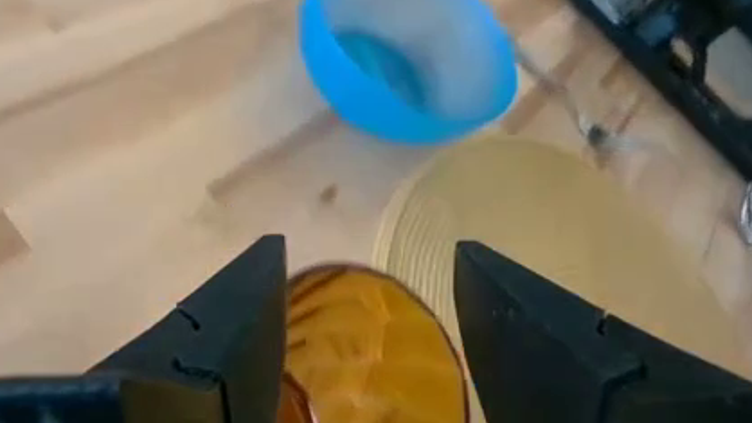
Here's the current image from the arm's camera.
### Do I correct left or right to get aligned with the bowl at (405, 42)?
Looks like right.

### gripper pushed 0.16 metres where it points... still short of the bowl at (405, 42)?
yes

